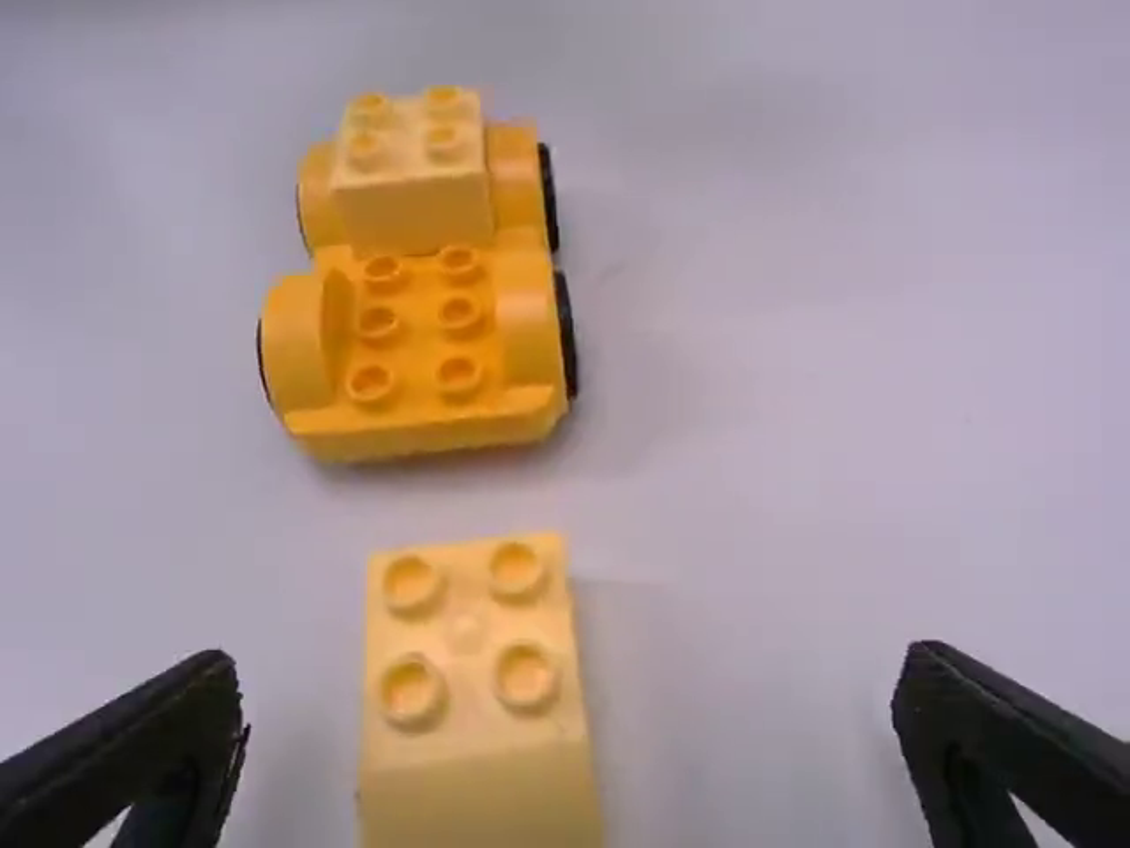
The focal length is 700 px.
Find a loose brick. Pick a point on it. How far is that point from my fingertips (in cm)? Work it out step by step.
Where the fingertips would meet: pixel (572, 686), depth ~ 9.5 cm
Loose brick: pixel (479, 778), depth ~ 9.1 cm
Forward = object depth - fingertip depth = 9.1 - 9.5 = -0.4 cm
Right of the fingertips ~ -1.2 cm
Down from the fingertips ~ 1.1 cm
Total distance = sqrt(forward**2 + right**2 + down**2) = sqrt((-0.4)**2 + (-1.2)**2 + 1.1**2) = 1.7 cm
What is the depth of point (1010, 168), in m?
0.195
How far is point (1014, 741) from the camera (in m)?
0.070
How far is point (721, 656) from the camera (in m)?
0.118
